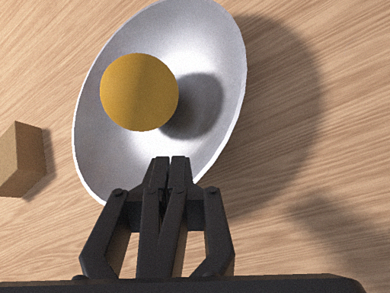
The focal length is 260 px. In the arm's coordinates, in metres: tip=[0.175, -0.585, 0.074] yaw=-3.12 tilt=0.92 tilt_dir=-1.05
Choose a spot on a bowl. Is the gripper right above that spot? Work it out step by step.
Bowl: at (203, 97)
Where the gripper would land if it went straight down: (195, 177)
Gap right in the image ~ -0.009 m (as if seen from straight overhead; perspective puts the point's pixel right of the landing spot)
Gap up in the image ~ 0.077 m
Image right, in the arm's axes = (cos(yaw), sin(yaw)) = (cos(-3.12), sin(-3.12)) = (-1.000, -0.022)
Image up, in the arm's axes = (-sin(yaw), cos(yaw)) = (0.022, -1.000)
Move = gap right * image right + gap up * image up = -0.009 * (-1.000, -0.022) + 0.077 * (0.022, -1.000) = (0.011, -0.077) m
Goal = tip + move = (0.175, -0.585) + (0.011, -0.077) = (0.186, -0.662) m
Length of the move = sqrt(0.011**2 + (-0.077)**2) = 0.078 m
Lined up (within 0.02 m)? 0.078 >= 0.02, so no
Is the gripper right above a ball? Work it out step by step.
Ball: at (138, 92)
Where the gripper would land if it went straight down: (195, 177)
Gap right in the image ~ -0.034 m
Gap up in the image ~ 0.065 m
Image right, in the arm's axes = (cos(yaw), sin(yaw)) = (cos(-3.12), sin(-3.12)) = (-1.000, -0.022)
Image up, in the arm's axes = (-sin(yaw), cos(yaw)) = (0.022, -1.000)
Move = gap right * image right + gap up * image up = -0.034 * (-1.000, -0.022) + 0.065 * (0.022, -1.000) = (0.035, -0.064) m
Goal = tip + move = (0.175, -0.585) + (0.035, -0.064) = (0.210, -0.649) m
Length of the move = sqrt(0.035**2 + (-0.064)**2) = 0.073 m
Lined up (within 0.02 m)? 0.073 >= 0.02, so no
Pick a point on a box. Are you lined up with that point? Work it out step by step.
Box: at (20, 159)
Where the gripper would land if it went straight down: (195, 177)
Gap right in the image ~ -0.264 m
Gap up in the image ~ 0.055 m
Image right, in the arm's axes = (cos(yaw), sin(yaw)) = (cos(-3.12), sin(-3.12)) = (-1.000, -0.022)
Image up, in the arm's axes = (-sin(yaw), cos(yaw)) = (0.022, -1.000)
Move = gap right * image right + gap up * image up = -0.264 * (-1.000, -0.022) + 0.055 * (0.022, -1.000) = (0.265, -0.049) m
Goal = tip + move = (0.175, -0.585) + (0.265, -0.049) = (0.440, -0.634) m
Length of the move = sqrt(0.265**2 + (-0.049)**2) = 0.269 m
Lined up (within 0.02 m)? 0.269 >= 0.02, so no
